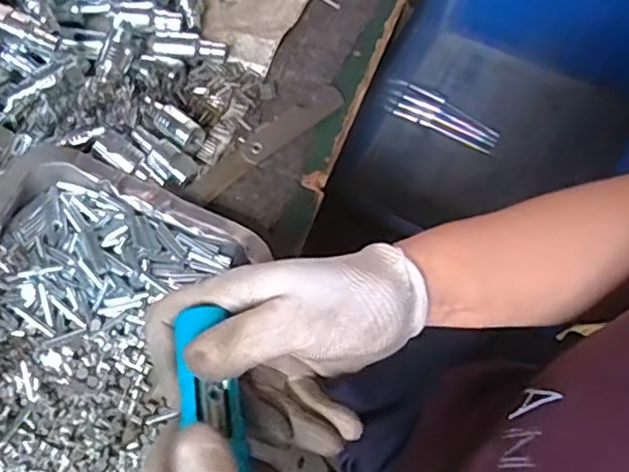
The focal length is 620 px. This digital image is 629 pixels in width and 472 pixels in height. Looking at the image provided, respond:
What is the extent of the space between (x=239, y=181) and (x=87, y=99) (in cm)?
11.8

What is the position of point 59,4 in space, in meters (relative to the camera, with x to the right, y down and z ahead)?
(-0.186, -0.168, 0.443)

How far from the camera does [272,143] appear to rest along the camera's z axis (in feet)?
1.474

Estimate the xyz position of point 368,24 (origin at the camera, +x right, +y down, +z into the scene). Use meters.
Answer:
(0.038, -0.162, 0.509)

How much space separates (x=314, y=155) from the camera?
45.4cm

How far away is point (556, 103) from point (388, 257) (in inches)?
23.01

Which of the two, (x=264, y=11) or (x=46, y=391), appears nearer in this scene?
(x=46, y=391)

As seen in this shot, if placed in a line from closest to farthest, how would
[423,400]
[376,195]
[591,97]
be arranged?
[423,400], [376,195], [591,97]

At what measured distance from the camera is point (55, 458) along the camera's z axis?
33.3 cm

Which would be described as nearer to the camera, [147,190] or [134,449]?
[134,449]

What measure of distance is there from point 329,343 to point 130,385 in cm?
14.9

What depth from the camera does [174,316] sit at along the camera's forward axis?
29.5 centimetres

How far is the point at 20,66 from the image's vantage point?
0.422 m

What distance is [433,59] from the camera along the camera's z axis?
0.895 metres

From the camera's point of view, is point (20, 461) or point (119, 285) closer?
point (20, 461)

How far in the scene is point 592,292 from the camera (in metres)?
0.365

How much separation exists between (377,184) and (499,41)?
0.962 ft

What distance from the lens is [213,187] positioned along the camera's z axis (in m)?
0.424

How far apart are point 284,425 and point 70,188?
0.223m

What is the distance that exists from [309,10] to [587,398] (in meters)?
0.346

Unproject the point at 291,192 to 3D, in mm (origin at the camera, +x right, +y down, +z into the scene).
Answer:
(-18, -29, 439)

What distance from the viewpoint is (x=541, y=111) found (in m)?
0.809

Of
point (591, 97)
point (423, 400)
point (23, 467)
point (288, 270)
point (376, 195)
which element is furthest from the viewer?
point (591, 97)
